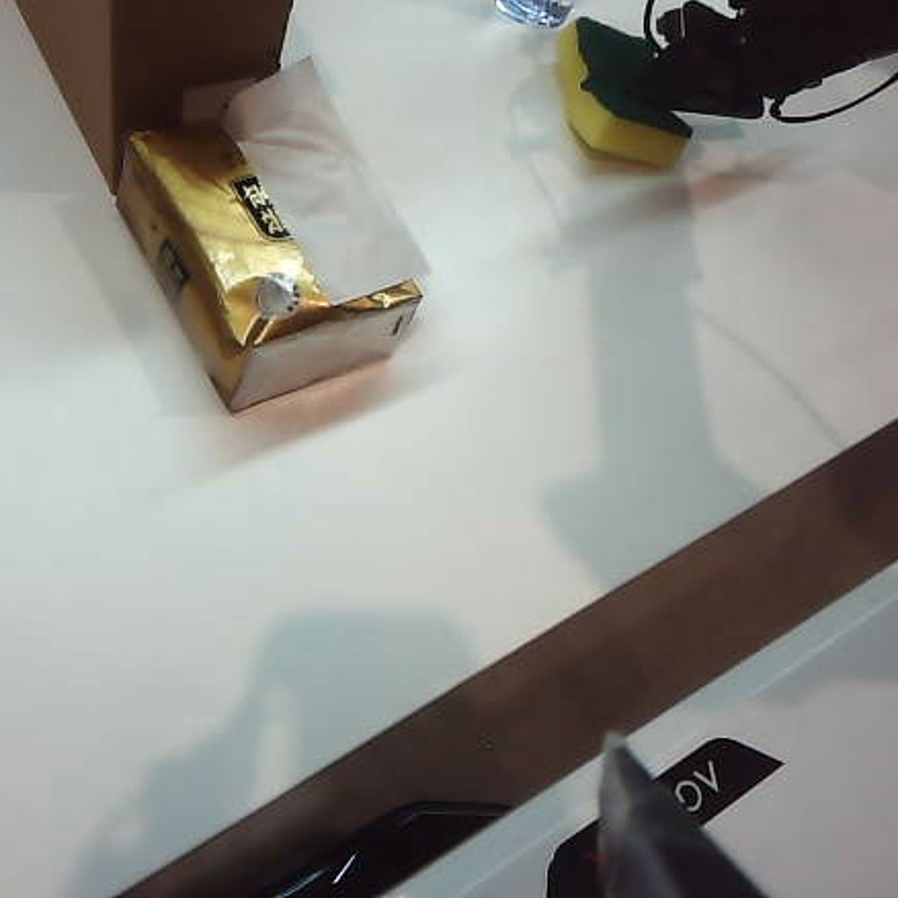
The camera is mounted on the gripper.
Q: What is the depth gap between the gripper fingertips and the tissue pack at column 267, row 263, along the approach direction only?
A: 0.35 metres.
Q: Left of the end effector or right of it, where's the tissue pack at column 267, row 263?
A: Left.
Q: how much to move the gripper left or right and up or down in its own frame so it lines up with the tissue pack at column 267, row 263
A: Left 0.04 metres and down 0.07 metres.
